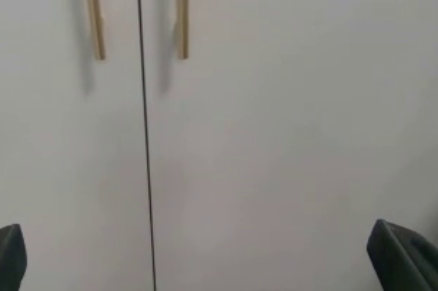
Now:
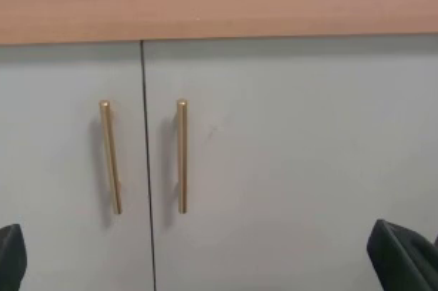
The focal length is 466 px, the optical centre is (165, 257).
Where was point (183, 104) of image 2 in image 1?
out of view
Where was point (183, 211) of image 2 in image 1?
[183, 60]
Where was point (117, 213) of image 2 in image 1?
[100, 61]
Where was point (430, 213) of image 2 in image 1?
out of view
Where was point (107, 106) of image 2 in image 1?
out of view
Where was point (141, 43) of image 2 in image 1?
out of view
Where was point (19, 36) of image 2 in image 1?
out of view
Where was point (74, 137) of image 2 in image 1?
out of view
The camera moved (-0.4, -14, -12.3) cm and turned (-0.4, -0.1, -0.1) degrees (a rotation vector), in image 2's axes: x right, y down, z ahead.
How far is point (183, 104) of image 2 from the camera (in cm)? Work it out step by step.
Same point in image 1: out of view, so can't triangulate
Estimated depth ≈ 46.4 cm
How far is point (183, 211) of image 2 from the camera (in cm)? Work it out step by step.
Same point in image 1: (183, 60)
Lens distortion: small
Corrected for the turn = (183, 60) rotated by (0.4, 0.1, 0.1) degrees = (184, 56)
Disparity in y = 56 - 211 = -155 px
Pixels from centre = 56 - 257 = -201 px
Depth = (focal length * move down - pixels from centre * move ahead) / disparity = (466 * (-14) - (-201) * (-12.3)) / (-155) = (-6524 - 2472.3) / (-155) = -8996.3 / (-155) = 58.0 cm
